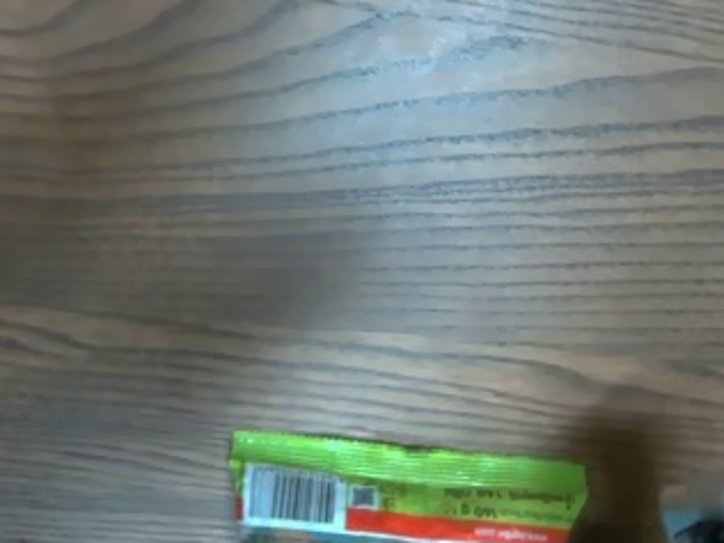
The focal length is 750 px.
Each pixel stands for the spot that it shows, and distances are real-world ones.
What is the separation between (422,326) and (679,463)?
0.129 metres

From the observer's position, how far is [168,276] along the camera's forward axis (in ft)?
0.898

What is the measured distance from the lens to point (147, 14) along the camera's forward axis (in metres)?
0.254

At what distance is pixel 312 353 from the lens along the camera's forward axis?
0.287 meters

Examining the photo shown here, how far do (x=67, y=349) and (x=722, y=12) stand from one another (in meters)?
0.277

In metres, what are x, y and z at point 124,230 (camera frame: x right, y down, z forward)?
(-0.086, -0.015, 0.268)

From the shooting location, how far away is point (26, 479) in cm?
28.4

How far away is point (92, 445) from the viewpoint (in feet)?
0.932

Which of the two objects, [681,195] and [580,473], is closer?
[681,195]

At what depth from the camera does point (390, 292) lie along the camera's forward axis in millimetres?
286

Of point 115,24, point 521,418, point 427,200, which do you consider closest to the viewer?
point 115,24

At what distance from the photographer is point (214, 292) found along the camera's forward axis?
0.909ft

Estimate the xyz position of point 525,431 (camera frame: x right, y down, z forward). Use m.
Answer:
(0.067, 0.065, 0.305)

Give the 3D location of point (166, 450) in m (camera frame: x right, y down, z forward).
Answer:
(-0.075, 0.068, 0.288)

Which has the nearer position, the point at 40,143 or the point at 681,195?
the point at 40,143

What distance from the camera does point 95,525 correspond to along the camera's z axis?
29.1 centimetres

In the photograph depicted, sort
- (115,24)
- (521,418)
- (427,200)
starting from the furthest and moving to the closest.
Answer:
(521,418)
(427,200)
(115,24)

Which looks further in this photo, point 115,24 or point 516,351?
point 516,351

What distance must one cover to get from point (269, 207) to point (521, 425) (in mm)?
134

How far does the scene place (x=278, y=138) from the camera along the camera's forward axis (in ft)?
0.880

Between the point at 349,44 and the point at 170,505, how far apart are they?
0.188 metres

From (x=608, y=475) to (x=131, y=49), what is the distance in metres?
0.252

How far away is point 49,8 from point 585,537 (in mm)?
294
